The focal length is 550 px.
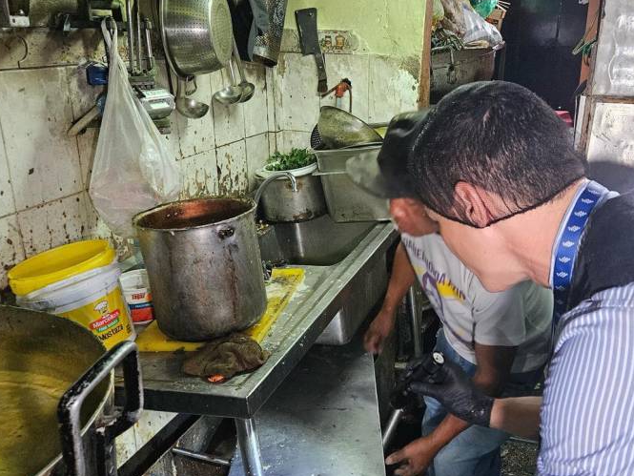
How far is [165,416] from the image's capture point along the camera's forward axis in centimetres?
232

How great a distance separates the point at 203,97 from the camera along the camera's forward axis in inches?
103

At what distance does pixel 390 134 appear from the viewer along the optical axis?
1455mm

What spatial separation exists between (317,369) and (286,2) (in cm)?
192

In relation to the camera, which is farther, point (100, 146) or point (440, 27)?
point (440, 27)

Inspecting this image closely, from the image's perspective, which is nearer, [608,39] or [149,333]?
[149,333]

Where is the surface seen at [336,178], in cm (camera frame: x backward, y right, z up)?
(-280, 10, 30)

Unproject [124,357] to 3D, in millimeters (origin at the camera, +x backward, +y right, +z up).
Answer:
(-810, -286, -177)

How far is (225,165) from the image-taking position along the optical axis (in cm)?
285

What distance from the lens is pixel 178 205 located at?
174 cm

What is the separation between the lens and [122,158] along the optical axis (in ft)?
6.01

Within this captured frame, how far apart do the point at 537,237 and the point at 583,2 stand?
14.2ft

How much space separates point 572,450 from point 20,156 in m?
1.68

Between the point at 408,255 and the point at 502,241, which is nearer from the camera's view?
the point at 502,241

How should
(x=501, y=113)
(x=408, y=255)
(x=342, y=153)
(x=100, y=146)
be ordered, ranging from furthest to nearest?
(x=342, y=153) > (x=408, y=255) > (x=100, y=146) > (x=501, y=113)

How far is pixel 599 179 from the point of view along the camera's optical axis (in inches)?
110

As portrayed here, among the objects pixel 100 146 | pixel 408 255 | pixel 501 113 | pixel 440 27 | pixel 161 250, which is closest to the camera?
pixel 501 113

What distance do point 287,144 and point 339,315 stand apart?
146 cm

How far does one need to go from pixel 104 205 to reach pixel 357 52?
186cm

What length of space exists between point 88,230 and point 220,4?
1067mm

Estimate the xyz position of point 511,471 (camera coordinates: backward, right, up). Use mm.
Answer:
(-2723, 974, -1170)

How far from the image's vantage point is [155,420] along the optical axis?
2252 mm

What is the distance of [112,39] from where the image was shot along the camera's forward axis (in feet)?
6.08
